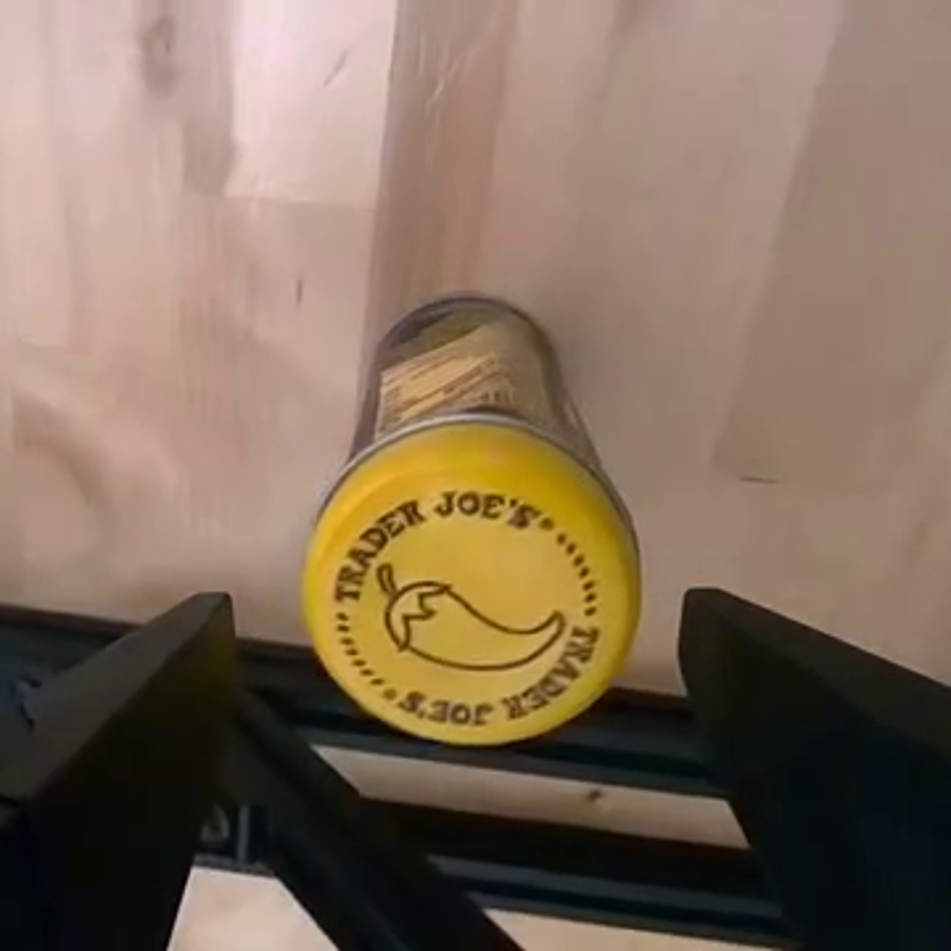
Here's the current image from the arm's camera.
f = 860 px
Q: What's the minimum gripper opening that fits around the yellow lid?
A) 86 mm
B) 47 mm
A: B
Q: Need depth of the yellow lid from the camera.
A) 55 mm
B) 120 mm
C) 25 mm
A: B
